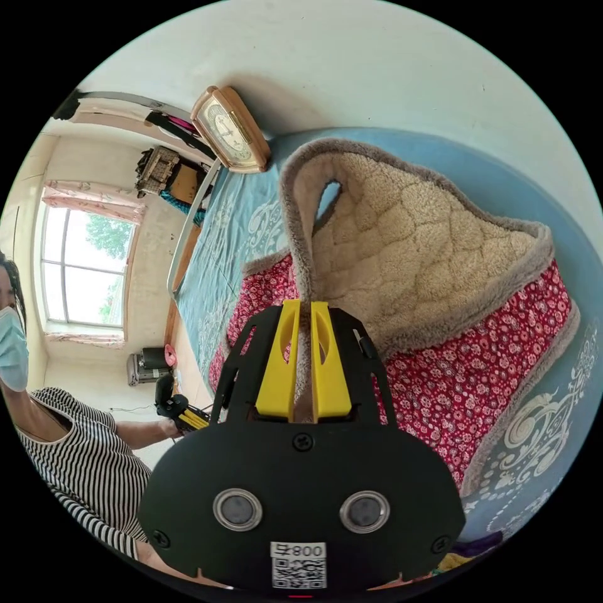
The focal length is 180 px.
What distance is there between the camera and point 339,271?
29.5 centimetres

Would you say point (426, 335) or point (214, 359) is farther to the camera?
point (214, 359)

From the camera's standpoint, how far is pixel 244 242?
1.864 ft

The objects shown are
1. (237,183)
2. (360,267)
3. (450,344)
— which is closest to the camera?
(450,344)

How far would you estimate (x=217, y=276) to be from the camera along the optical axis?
676 millimetres

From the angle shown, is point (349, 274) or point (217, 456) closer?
point (217, 456)

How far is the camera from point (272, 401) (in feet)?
0.202

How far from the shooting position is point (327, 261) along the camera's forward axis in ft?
1.028

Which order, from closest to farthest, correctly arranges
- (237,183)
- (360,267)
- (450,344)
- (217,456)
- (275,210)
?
(217,456) < (450,344) < (360,267) < (275,210) < (237,183)

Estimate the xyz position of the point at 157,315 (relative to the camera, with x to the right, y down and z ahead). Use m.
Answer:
(-3.188, 0.196, 3.065)

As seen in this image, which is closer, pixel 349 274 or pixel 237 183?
pixel 349 274

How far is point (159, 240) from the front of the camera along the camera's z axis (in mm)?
2377

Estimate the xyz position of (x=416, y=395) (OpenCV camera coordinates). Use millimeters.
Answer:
(168, 133, 214)

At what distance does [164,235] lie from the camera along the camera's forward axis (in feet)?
7.879

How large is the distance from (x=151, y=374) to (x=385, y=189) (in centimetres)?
486.1

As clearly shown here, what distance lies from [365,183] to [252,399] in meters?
0.302

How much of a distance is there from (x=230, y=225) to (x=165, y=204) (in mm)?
2776

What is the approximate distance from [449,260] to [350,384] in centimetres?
24.6

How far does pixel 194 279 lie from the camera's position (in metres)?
0.862

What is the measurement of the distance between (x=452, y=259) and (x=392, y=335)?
141 millimetres

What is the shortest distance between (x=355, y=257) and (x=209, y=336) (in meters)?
0.657

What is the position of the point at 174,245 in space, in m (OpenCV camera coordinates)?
(-2.386, -1.109, 2.613)

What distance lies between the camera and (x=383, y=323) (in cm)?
24.8
